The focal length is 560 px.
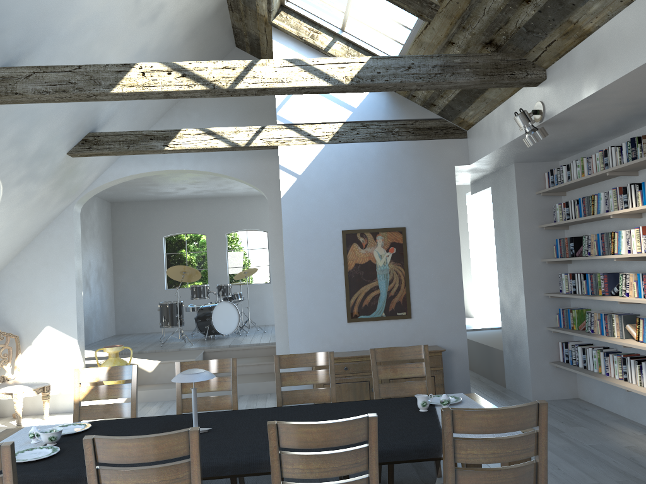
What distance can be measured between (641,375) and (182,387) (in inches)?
157

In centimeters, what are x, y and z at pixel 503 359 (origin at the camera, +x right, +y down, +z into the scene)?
(233, 152, 721)

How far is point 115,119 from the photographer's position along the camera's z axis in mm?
6520

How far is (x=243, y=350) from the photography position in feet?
29.8

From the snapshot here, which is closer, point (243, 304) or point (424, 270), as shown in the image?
point (424, 270)

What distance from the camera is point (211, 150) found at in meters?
6.44

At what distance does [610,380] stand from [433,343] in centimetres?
183

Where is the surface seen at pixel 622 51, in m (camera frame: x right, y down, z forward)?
(1.92, -1.23, 3.60)

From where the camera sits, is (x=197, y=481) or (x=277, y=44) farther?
(x=277, y=44)

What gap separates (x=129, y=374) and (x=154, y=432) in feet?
3.52

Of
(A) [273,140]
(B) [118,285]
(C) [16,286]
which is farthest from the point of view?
(B) [118,285]

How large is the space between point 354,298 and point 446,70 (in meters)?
2.79

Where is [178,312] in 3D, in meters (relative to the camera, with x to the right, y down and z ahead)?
(-2.52, 1.24, 9.76)

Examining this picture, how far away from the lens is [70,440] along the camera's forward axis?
3.20 metres

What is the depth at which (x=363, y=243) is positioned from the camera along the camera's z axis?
20.9ft

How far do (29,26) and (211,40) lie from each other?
9.68 feet

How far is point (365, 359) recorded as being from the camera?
19.6ft

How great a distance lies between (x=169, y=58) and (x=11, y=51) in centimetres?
234

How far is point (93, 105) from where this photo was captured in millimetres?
5859

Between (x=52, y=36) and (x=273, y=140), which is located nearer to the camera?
(x=52, y=36)

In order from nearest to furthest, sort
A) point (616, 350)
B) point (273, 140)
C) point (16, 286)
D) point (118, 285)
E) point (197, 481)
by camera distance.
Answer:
point (197, 481) < point (616, 350) < point (273, 140) < point (16, 286) < point (118, 285)

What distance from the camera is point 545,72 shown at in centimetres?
460

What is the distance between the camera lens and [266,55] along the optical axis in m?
7.42
